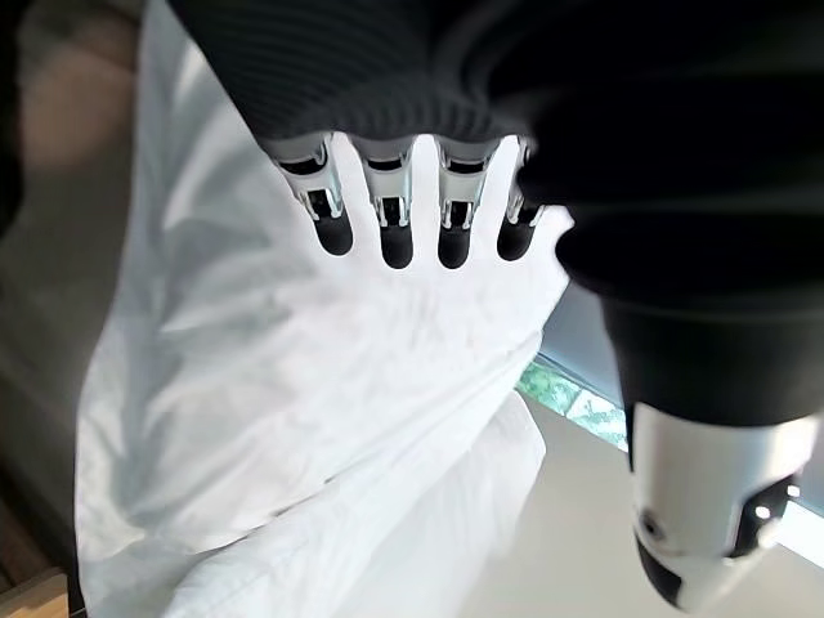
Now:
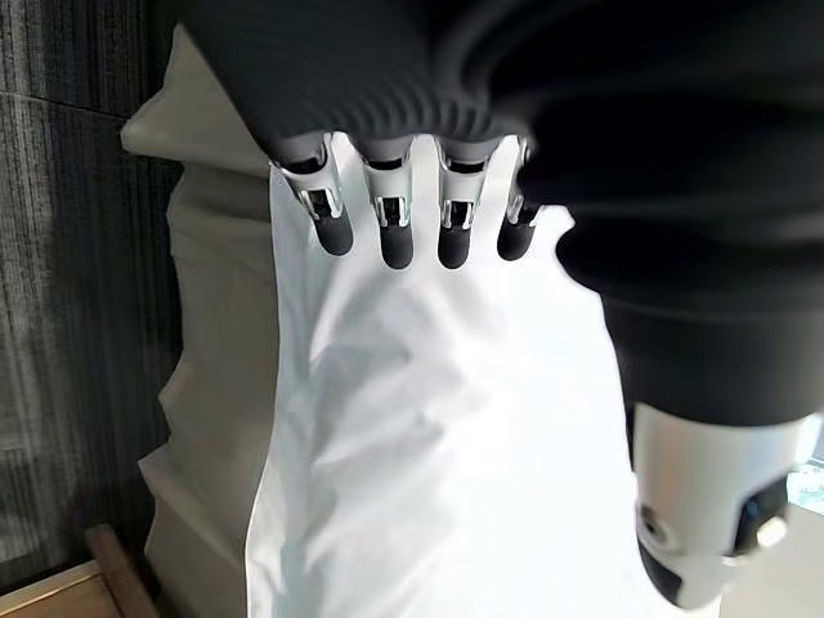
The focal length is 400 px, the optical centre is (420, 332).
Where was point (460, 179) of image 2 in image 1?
on the gripper
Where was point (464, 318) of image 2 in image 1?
hidden
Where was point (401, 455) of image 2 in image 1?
[244, 328]
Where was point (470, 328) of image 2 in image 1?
hidden
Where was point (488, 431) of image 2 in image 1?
[331, 321]
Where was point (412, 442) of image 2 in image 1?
[257, 318]
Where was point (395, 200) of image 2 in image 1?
on the gripper
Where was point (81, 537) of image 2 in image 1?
out of view
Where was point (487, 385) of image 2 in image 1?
[334, 280]
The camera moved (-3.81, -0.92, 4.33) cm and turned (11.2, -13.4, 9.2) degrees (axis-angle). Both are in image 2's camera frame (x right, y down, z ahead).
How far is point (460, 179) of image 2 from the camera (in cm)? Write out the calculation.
Match in image 1: it moves with the camera, so can't triangulate
Depth ≈ 12.5 cm
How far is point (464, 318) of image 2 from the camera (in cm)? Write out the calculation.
Match in image 1: hidden, so can't triangulate
Depth ≈ 24.3 cm
